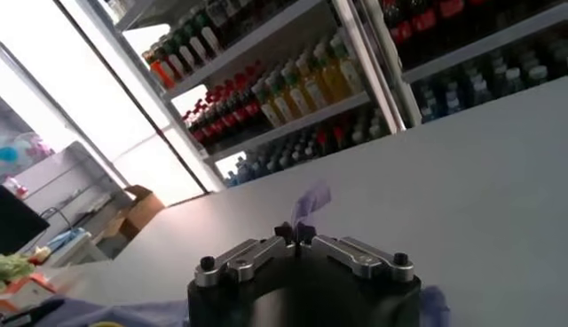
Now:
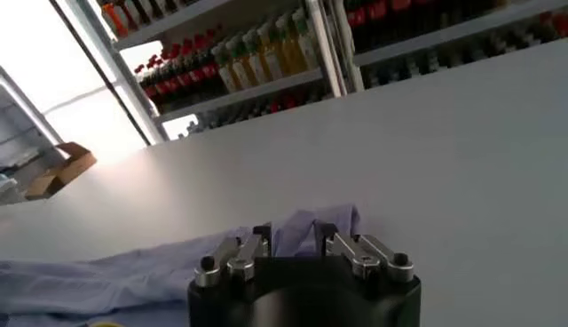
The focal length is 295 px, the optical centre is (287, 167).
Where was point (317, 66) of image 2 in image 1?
[362, 89]
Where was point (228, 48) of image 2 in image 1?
[268, 84]
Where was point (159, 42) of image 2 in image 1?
[203, 85]
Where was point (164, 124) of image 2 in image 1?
[215, 163]
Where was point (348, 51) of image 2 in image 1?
[395, 68]
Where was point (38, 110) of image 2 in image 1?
[108, 159]
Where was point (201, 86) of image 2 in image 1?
[245, 124]
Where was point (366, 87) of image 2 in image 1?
[419, 106]
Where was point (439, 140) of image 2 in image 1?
[554, 195]
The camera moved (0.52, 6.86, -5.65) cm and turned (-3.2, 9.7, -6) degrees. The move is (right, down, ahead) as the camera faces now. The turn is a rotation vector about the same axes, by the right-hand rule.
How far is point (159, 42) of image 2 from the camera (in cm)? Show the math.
Same point in image 1: (203, 85)
Lens distortion: small
Without the rotation = (203, 85) rotated by (3.2, -9.7, 6) degrees = (155, 49)
Shift in y = 49 - 42 = 7 px, too small to triangulate
Estimated depth ~ 160.8 cm
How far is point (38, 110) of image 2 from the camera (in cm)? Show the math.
Same point in image 1: (108, 159)
Lens distortion: small
Without the rotation = (108, 159) rotated by (3.2, -9.7, 6) degrees = (33, 116)
Shift in y = 116 - 110 = 6 px, too small to triangulate
Estimated depth ~ 266.2 cm
